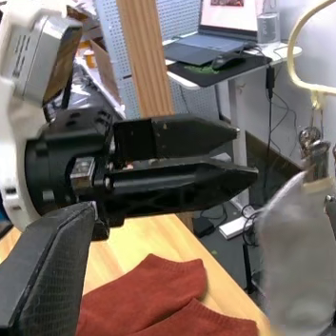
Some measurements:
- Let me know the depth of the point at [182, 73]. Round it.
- about 1.06 metres
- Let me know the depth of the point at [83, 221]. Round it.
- about 0.10 metres
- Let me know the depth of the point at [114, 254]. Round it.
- about 0.48 metres
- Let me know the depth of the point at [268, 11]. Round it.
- about 1.05 metres
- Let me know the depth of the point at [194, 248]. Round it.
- about 0.45 metres
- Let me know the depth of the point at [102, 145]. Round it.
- about 0.18 metres
